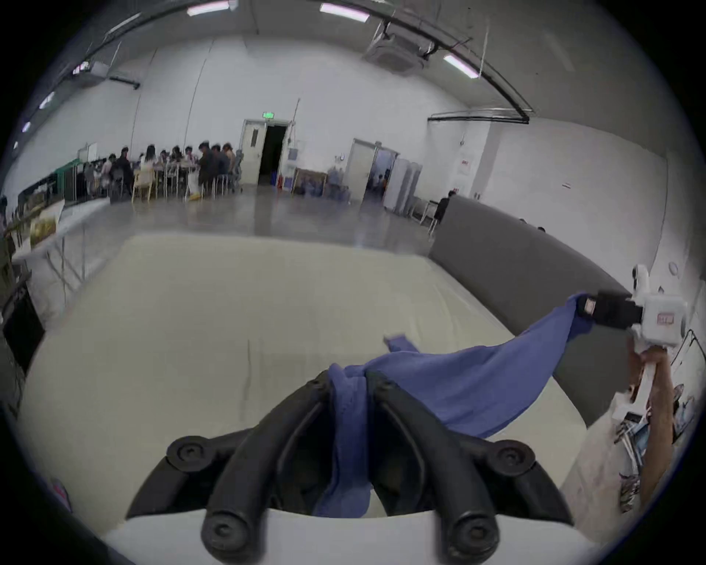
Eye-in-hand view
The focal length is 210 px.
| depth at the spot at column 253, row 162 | 5.40 metres |
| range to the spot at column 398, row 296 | 0.84 metres |
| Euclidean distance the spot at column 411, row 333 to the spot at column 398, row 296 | 0.22 metres |
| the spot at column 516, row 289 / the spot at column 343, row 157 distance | 6.79 metres |
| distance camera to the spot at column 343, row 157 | 6.07 metres |
